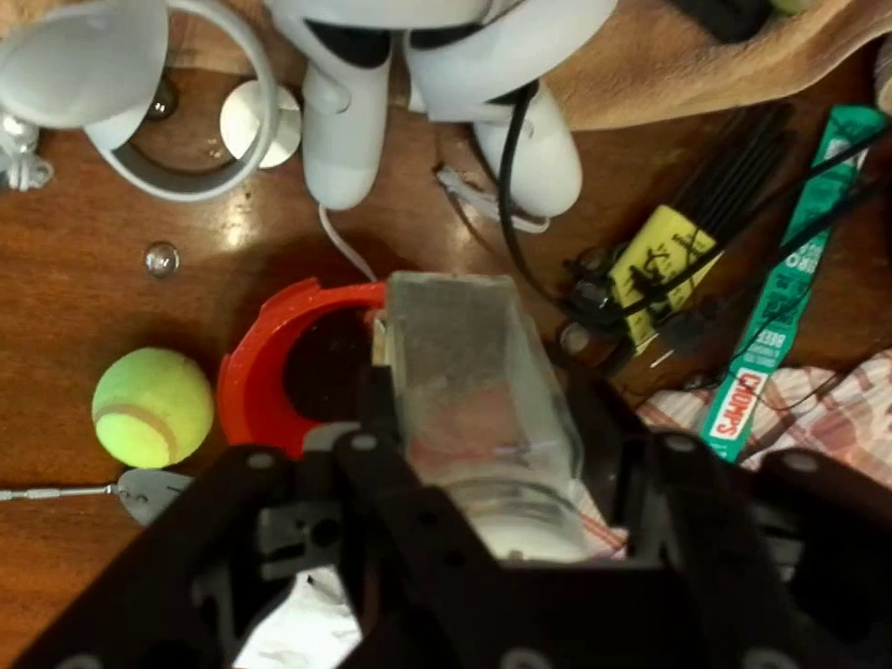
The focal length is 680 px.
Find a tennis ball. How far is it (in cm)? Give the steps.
Pixel: (151, 410)
Edge pixels: (91, 407), (214, 407)
Size in the image = 214 - 91 = 123 px
Physical size ≈ 6.2 cm
Distance from the camera = focal length · physical size / size in the image = 680 · 6.2 / 123 = 34.3 cm
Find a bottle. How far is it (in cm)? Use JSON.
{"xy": [469, 343], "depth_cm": 17.6}
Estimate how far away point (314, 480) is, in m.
0.121
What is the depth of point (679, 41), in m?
0.349
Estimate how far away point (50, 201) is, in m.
0.357
